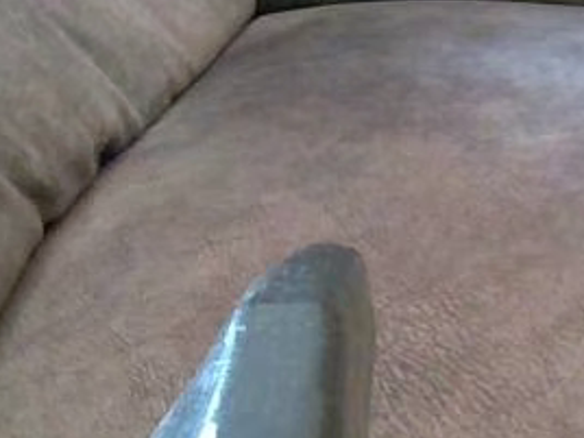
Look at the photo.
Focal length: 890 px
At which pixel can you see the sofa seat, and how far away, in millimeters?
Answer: 580,266, 290 mm
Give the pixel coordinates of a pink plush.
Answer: Pink plush not visible.
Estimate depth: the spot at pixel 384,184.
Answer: Approximately 339 mm.
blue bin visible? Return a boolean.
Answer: False
